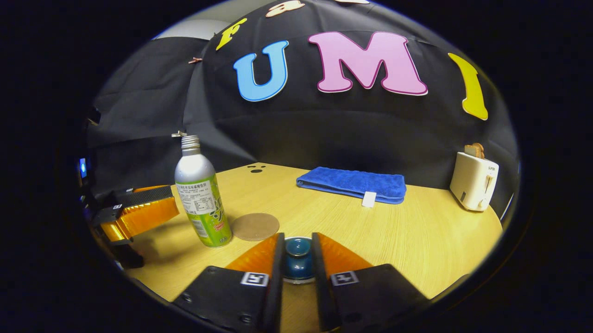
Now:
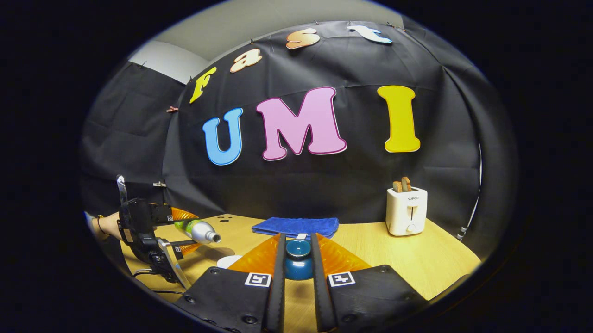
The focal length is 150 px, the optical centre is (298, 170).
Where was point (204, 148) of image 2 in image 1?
[234, 86]
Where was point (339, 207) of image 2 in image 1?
[405, 163]
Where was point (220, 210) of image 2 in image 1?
[251, 158]
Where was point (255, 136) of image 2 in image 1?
[306, 66]
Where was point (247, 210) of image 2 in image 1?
[288, 157]
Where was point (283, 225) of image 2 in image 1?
[339, 177]
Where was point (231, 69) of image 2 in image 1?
[267, 15]
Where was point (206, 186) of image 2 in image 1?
[236, 129]
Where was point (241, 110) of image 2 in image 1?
[286, 42]
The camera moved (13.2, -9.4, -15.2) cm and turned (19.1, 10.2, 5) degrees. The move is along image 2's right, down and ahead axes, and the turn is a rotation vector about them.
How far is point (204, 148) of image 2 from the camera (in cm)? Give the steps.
Match in image 1: (234, 86)
Lens distortion: too large to triangulate
Estimated depth ≈ 88.6 cm
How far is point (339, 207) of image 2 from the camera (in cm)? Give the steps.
Match in image 1: (405, 163)
Lens distortion: too large to triangulate
Estimated depth ≈ 64.1 cm
